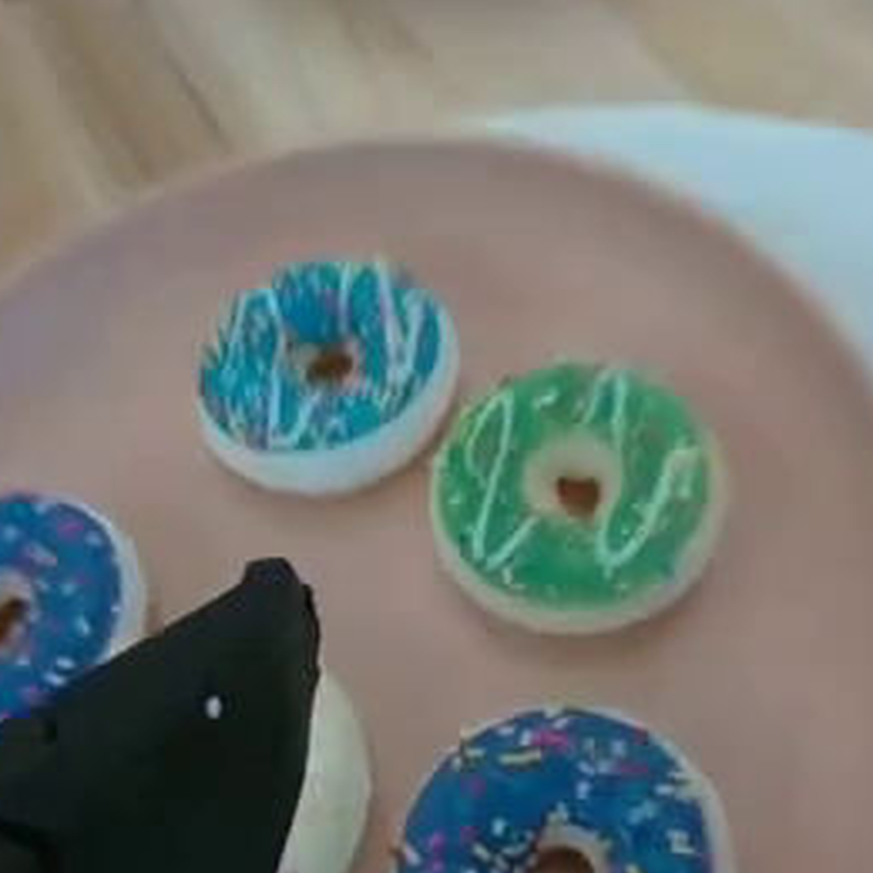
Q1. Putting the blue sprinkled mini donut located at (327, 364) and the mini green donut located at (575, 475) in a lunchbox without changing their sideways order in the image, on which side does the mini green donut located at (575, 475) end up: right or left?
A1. right

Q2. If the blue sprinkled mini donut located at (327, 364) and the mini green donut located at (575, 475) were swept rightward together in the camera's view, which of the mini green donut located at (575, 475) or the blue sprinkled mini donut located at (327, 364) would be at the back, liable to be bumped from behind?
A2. the blue sprinkled mini donut

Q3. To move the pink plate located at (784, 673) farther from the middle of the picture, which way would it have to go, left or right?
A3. right

